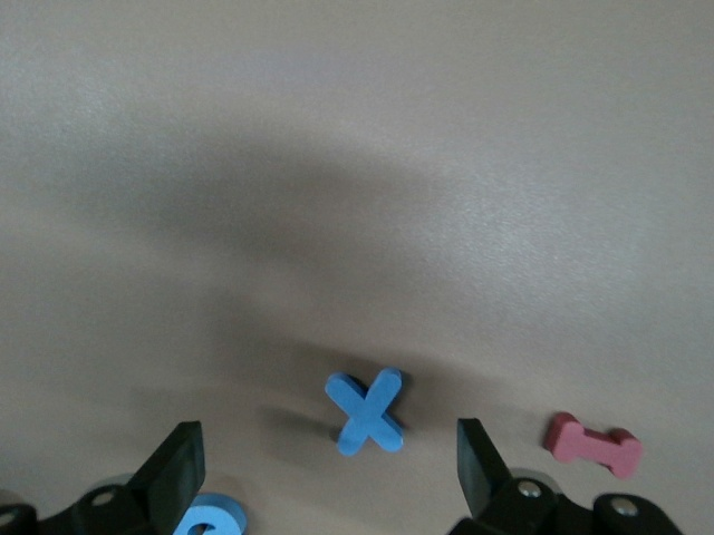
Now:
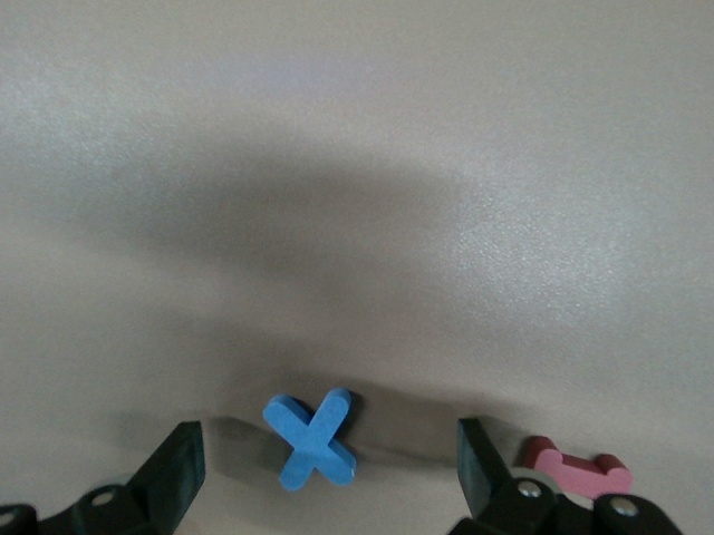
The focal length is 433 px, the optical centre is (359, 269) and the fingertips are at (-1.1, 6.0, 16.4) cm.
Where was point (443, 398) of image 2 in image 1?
[481, 377]
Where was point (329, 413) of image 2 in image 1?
[383, 388]
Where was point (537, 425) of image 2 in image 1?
[561, 401]
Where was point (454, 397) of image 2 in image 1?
[491, 376]
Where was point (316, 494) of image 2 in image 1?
[369, 458]
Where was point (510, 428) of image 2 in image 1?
[538, 404]
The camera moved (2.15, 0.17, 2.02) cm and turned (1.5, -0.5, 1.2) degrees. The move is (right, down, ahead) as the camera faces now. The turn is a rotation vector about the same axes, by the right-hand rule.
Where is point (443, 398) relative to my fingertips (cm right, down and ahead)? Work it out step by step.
In image 1: (481, 377)
Lens distortion: small
With the camera's turn undone = (481, 377) rotated by (-1.5, 0.5, -1.2) degrees = (488, 387)
Shift in x = 488 - 443 = 45 px
Pixels from centre = 488 - 359 = 129 px
Depth = (focal length * move right - pixels from centre * move ahead) / shift = (433 * 2.15 - 129 * 2.02) / 45 = (930.95 - 260.58) / 45 = 670.37 / 45 = 14.9 cm
Right of the camera = (x - centre x) * depth / focal length = (443 - 359) * 14.9 / 433 = 2.9 cm
Down from the camera = (y - centre y) * depth / focal length = (398 - 269) * 14.9 / 433 = 4.4 cm
Offset = (right, down, depth) - fingertips = (2.9, 4.4, 14.9) - (-1.1, 6.0, 16.4) = (4.0, -1.6, -1.5) cm
Is that point where the fingertips would close? maybe
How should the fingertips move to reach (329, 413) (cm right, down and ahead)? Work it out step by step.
In image 1: (383, 388)
Lens distortion: small
With the camera's turn undone = (383, 388) rotated by (-1.5, 0.5, -1.2) degrees = (390, 400)
Shift in x = 390 - 329 = 61 px
Pixels from centre = 390 - 359 = 31 px
Depth = (focal length * move right - pixels from centre * move ahead) / shift = (433 * 2.15 - 31 * 2.02) / 61 = (930.95 - 62.62) / 61 = 868.33 / 61 = 14.2 cm
Right of the camera = (x - centre x) * depth / focal length = (329 - 359) * 14.2 / 433 = -1.0 cm
Down from the camera = (y - centre y) * depth / focal length = (413 - 269) * 14.2 / 433 = 4.7 cm
Offset = (right, down, depth) - fingertips = (-1.0, 4.7, 14.2) - (-1.1, 6.0, 16.4) = (0.1, -1.3, -2.2) cm
Is that point where the fingertips would close? maybe
